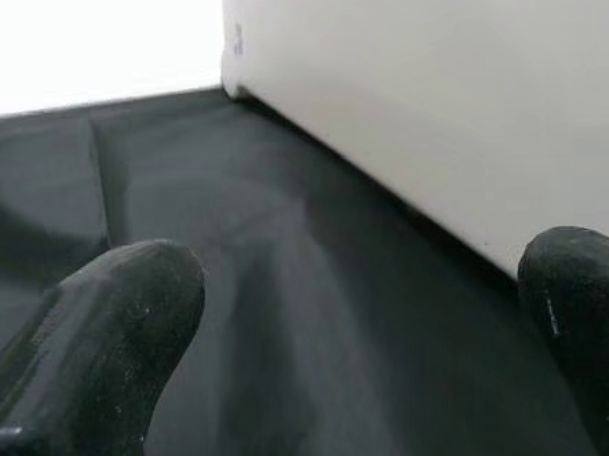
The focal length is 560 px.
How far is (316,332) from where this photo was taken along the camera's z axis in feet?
0.834

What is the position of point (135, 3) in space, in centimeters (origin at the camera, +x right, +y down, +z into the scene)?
(-16.4, -21.9, 54.1)

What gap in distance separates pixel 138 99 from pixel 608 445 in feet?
1.879

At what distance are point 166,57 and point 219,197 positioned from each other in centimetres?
26.8

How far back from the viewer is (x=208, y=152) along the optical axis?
44.8 cm

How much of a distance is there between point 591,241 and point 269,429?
0.154 m

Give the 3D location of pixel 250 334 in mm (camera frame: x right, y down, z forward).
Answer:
(-24, 48, 255)

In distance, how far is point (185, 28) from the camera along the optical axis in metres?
0.569

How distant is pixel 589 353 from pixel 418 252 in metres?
0.230

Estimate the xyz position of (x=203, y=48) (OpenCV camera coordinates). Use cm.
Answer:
(-10.6, -18.9, 58.5)

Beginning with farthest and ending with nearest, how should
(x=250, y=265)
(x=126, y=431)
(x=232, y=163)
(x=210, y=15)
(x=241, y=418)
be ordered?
(x=210, y=15) > (x=232, y=163) > (x=250, y=265) > (x=241, y=418) > (x=126, y=431)

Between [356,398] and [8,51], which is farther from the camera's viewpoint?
[8,51]

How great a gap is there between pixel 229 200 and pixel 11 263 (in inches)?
5.27

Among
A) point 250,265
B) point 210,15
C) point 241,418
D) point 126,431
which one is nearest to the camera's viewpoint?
point 126,431

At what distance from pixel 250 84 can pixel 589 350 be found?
485mm

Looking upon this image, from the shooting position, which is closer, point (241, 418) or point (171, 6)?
point (241, 418)

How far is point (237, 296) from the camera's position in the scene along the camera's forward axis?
279 millimetres

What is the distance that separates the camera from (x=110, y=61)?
0.557 m

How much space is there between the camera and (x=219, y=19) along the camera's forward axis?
57.7 centimetres

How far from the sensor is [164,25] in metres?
0.560

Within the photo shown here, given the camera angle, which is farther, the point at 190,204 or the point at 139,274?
the point at 190,204

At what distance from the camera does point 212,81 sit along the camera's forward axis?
0.603 meters

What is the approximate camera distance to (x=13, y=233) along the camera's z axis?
1.144 ft
